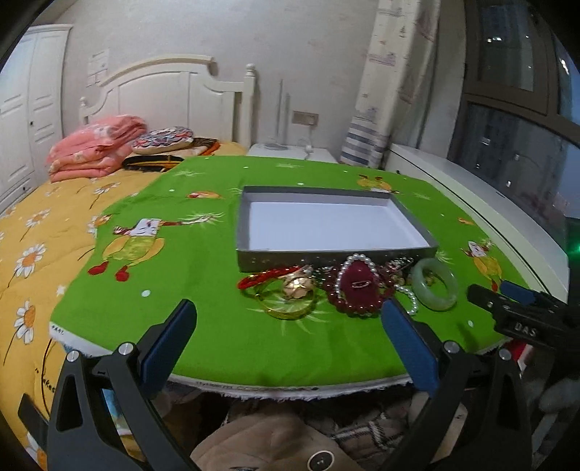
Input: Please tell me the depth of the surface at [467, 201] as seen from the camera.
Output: ~48 centimeters
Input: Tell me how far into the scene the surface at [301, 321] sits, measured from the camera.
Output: ~21 centimeters
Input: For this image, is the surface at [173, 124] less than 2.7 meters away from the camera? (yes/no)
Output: yes
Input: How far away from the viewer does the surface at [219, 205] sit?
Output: ~37 centimeters
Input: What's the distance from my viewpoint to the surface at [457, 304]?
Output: ~23 centimeters
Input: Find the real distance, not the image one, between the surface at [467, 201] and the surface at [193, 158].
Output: ~81 centimeters
